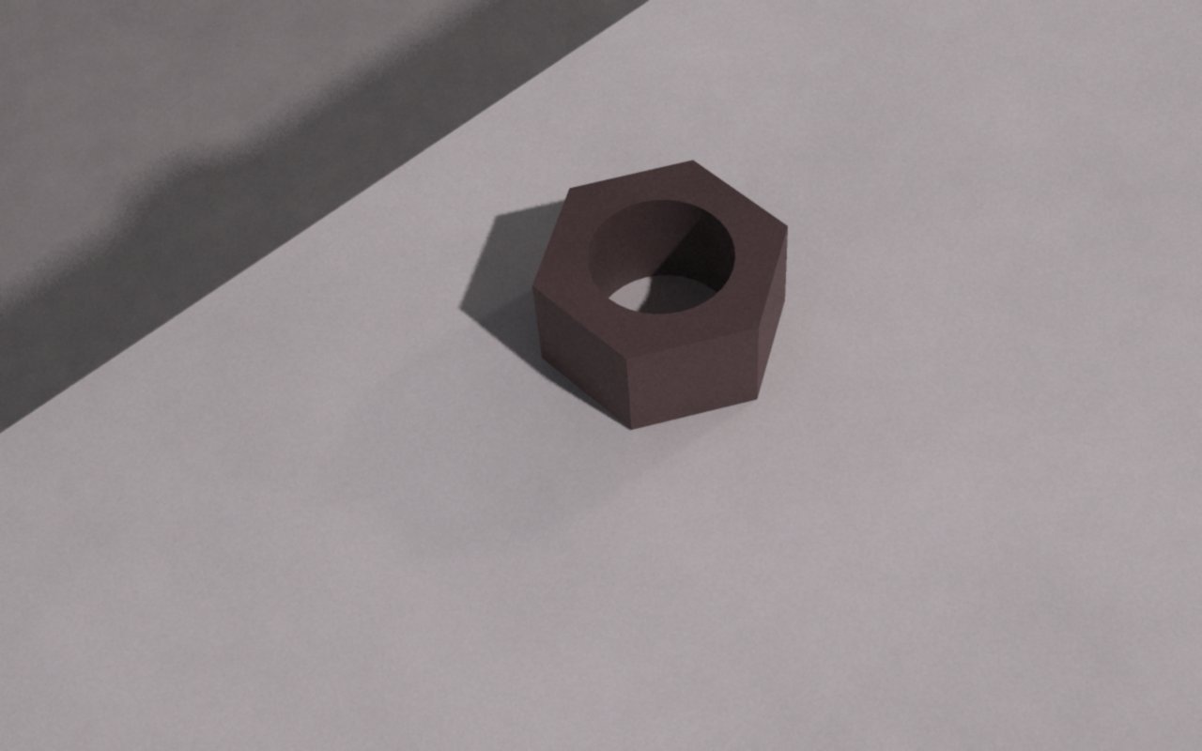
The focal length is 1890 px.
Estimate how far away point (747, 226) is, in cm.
32.0
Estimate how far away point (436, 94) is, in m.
1.482
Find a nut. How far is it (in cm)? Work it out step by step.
Location: (657, 241)
Opposite edges: (537, 323), (785, 266)
Span in the image = sqrt((785 - 537)**2 + (323 - 266)**2) = 254 px
Physical span ~ 4.3 cm
Depth = focal length * physical span / span in the image = 1890 * 4.3 / 254 = 32.0 cm
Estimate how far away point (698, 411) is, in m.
0.321
